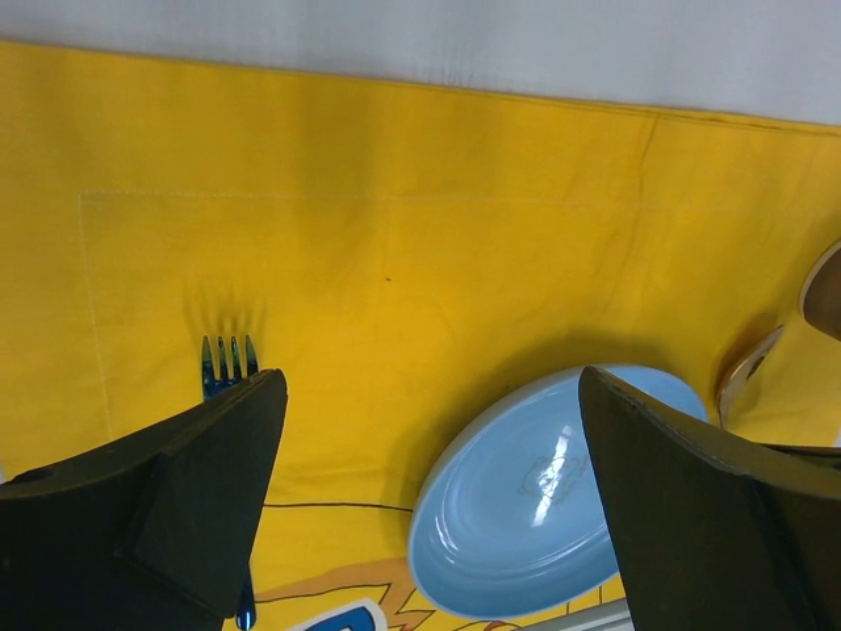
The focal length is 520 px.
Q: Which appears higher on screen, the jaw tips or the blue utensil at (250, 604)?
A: the jaw tips
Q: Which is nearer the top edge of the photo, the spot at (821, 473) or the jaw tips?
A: the jaw tips
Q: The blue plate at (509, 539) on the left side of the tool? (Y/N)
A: N
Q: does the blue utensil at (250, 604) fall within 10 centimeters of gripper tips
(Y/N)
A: N
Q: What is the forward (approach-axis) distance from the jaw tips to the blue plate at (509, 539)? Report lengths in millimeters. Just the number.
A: 24
